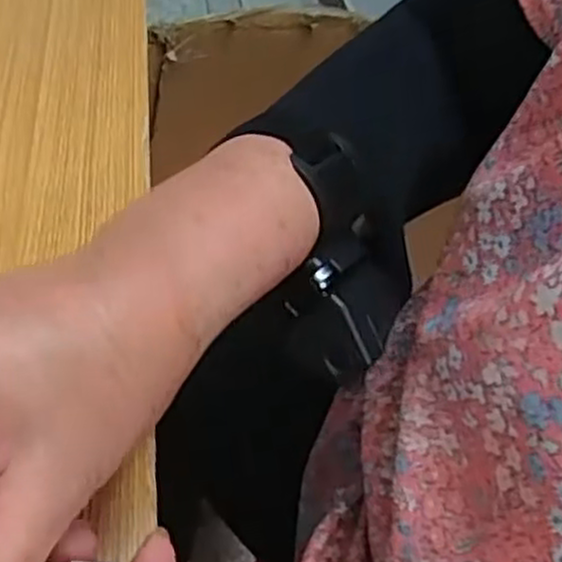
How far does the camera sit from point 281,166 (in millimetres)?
280

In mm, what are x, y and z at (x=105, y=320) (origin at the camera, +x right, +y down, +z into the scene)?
(-49, 11, 208)

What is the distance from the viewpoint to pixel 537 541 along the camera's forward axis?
0.270 m

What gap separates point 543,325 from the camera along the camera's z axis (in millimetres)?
264

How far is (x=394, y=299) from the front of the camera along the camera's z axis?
0.333m

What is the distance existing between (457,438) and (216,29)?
0.897m

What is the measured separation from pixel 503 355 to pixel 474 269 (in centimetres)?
4.5

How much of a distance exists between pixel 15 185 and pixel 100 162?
0.160 feet

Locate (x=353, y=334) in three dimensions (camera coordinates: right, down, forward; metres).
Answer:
(0.025, 0.018, 0.298)

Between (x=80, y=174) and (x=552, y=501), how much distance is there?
261 millimetres

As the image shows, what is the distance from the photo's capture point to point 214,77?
44.16 inches

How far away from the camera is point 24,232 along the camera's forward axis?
1.195ft

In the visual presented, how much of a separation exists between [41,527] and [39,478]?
13mm

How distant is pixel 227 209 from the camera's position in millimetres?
257

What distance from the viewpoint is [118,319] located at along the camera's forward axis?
0.693 feet

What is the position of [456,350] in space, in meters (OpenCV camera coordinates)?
(0.060, 0.023, 0.296)

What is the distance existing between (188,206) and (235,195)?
1.8cm

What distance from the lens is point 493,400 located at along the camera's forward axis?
11.13 inches
